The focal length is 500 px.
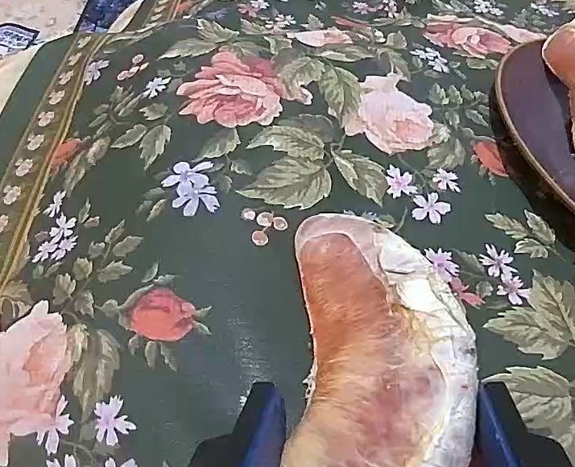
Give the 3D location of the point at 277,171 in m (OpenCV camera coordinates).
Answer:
(-0.004, -0.023, 0.181)

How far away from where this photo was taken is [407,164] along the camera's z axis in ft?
0.64

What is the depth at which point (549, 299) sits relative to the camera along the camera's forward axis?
0.505 feet

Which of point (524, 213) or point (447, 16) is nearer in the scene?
point (524, 213)

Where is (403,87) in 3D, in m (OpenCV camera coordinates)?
(0.052, -0.070, 0.223)

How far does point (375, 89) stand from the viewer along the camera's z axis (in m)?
0.22

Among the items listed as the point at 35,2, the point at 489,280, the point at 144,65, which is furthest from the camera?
the point at 35,2

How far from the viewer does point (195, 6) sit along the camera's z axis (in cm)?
41.6

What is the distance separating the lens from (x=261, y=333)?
0.14m

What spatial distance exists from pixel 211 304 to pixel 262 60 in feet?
0.42

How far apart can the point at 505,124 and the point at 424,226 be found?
6.6 centimetres

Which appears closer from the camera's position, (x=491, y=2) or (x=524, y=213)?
(x=524, y=213)

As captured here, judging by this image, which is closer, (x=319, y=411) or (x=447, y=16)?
(x=319, y=411)

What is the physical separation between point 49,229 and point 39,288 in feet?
0.12

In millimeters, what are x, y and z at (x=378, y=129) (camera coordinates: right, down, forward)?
(38, -45, 206)

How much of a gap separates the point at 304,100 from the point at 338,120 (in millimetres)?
17

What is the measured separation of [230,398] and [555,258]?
129 mm

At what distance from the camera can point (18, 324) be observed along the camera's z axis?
0.15m

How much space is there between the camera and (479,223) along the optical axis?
0.582 feet

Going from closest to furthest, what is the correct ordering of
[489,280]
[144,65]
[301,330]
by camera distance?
[301,330] < [489,280] < [144,65]

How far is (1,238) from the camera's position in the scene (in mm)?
198

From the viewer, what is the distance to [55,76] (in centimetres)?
27.6
